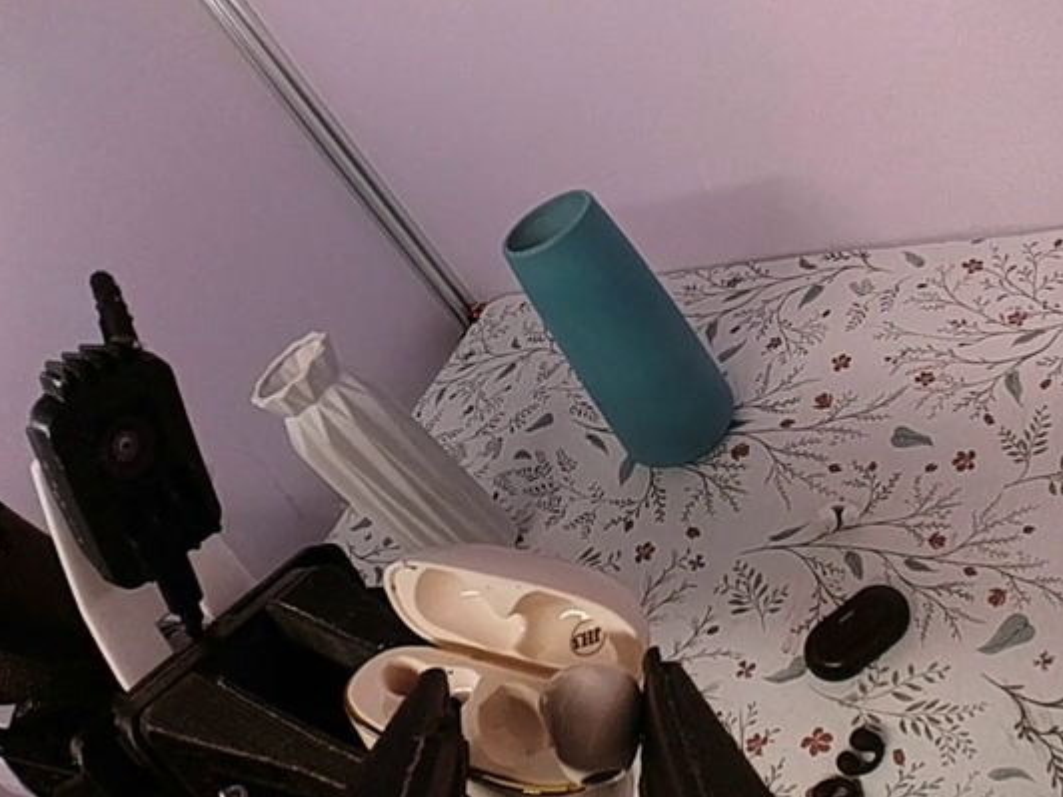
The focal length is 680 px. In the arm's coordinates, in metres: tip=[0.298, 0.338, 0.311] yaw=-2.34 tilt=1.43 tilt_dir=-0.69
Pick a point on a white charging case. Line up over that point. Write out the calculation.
White charging case: at (508, 618)
Where the gripper would land: (548, 694)
Offset right in the picture ≈ -0.007 m
Offset up in the picture ≈ 0.018 m
Picture right, in the arm's axes = (cos(yaw), sin(yaw)) = (cos(-2.34), sin(-2.34)) = (-0.696, -0.718)
Picture up, in the arm's axes = (-sin(yaw), cos(yaw)) = (0.718, -0.696)
Move = offset right × picture right + offset up × picture up = -0.007 × (-0.696, -0.718) + 0.018 × (0.718, -0.696) = (0.018, -0.008) m
Target = tip + move = (0.298, 0.338) + (0.018, -0.008) = (0.316, 0.330) m
Length of the move = √(0.018² + (-0.008)²) = 0.01970 m
Lined up before moving (within 0.02 m)? 0.01970 < 0.02, so yes
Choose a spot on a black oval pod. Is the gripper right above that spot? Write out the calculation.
Black oval pod: at (872, 620)
Where the gripper would land: (548, 694)
Offset right in the picture ≈ 0.041 m
Offset up in the picture ≈ 0.133 m
Picture right, in the arm's axes = (cos(yaw), sin(yaw)) = (cos(-2.34), sin(-2.34)) = (-0.696, -0.718)
Picture up, in the arm's axes = (-sin(yaw), cos(yaw)) = (0.718, -0.696)
Move = offset right × picture right + offset up × picture up = 0.041 × (-0.696, -0.718) + 0.133 × (0.718, -0.696) = (0.067, -0.122) m
Target = tip + move = (0.298, 0.338) + (0.067, -0.122) = (0.365, 0.216) m
Length of the move = √(0.067² + (-0.122)²) = 0.139 m
Lined up (within 0.02 m)? 0.139 ≥ 0.02, so no
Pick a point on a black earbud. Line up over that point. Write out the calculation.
Black earbud: at (868, 744)
Where the gripper would land: (548, 694)
Offset right in the picture ≈ 0.017 m
Offset up in the picture ≈ 0.069 m (measured in the arm's xy plane; from this camera angle, the point appears below the landing spot)
Picture right, in the arm's axes = (cos(yaw), sin(yaw)) = (cos(-2.34), sin(-2.34)) = (-0.696, -0.718)
Picture up, in the arm's axes = (-sin(yaw), cos(yaw)) = (0.718, -0.696)
Move = offset right × picture right + offset up × picture up = 0.017 × (-0.696, -0.718) + 0.069 × (0.718, -0.696) = (0.038, -0.060) m
Target = tip + move = (0.298, 0.338) + (0.038, -0.060) = (0.336, 0.278) m
Length of the move = √(0.038² + (-0.060)²) = 0.071 m
Lined up before moving (within 0.02 m)? 0.071 ≥ 0.02, so no
